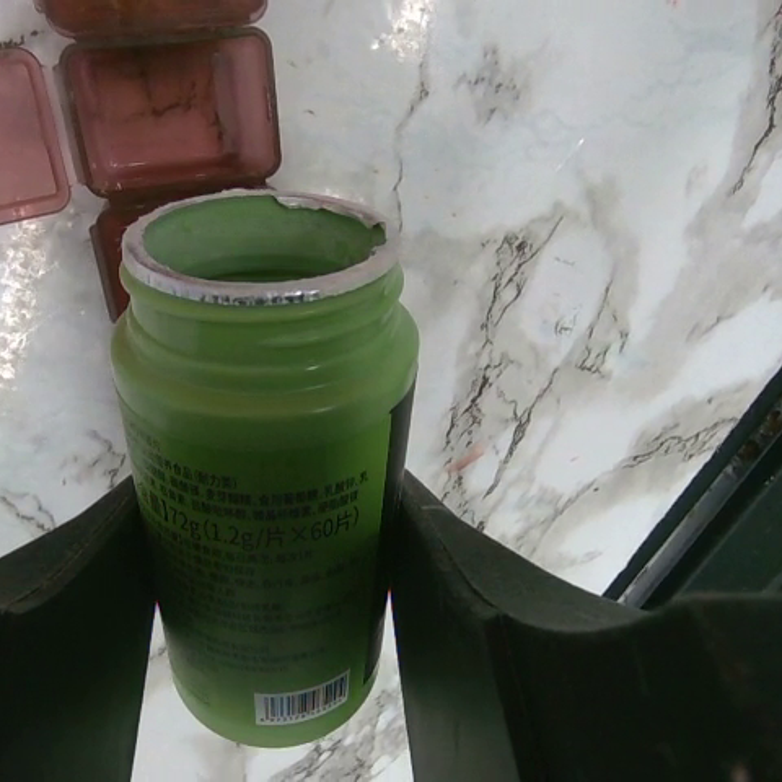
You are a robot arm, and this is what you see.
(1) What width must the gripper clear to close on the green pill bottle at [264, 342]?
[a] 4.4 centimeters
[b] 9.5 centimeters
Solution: [a]
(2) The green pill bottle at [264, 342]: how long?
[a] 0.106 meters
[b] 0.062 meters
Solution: [a]
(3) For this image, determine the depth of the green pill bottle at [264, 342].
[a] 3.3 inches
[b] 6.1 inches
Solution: [a]
